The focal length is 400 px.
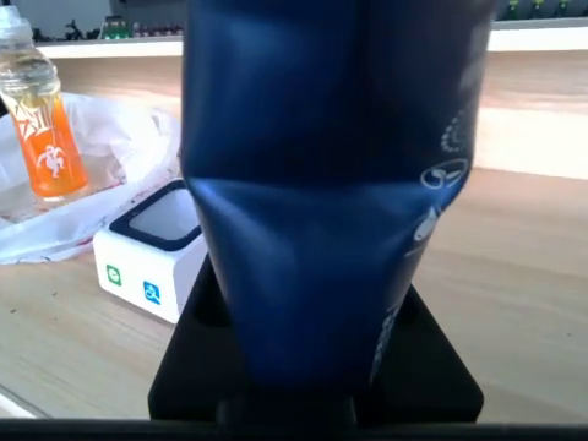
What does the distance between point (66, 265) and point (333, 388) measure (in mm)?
396

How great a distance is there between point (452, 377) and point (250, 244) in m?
0.046

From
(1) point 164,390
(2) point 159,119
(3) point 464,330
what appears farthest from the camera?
(2) point 159,119

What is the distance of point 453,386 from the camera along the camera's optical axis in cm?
7.1

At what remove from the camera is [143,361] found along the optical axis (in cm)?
28.2

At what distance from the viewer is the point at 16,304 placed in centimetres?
33.7

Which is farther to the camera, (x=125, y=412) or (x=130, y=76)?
(x=130, y=76)

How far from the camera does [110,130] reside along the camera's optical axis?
0.577 metres

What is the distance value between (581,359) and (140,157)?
1.720 feet

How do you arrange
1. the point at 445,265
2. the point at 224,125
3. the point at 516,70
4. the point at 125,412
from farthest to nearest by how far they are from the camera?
1. the point at 516,70
2. the point at 445,265
3. the point at 125,412
4. the point at 224,125

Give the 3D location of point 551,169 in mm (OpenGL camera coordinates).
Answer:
(313, 62, -512)

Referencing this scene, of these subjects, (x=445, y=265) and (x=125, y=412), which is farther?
(x=445, y=265)

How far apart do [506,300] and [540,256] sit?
80 millimetres

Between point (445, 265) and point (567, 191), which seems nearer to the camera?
point (445, 265)

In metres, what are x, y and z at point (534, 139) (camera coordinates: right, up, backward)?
(0.287, 0.098, -0.502)

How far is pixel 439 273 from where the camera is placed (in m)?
0.365

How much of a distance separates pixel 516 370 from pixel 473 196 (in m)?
0.257

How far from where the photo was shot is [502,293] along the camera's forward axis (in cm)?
34.1

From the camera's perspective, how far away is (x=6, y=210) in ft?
1.633

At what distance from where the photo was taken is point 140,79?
717 millimetres

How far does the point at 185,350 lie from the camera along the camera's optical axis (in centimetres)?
7.4

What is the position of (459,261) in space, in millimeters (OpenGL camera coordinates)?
(151, -38, -380)

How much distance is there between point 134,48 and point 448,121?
626mm
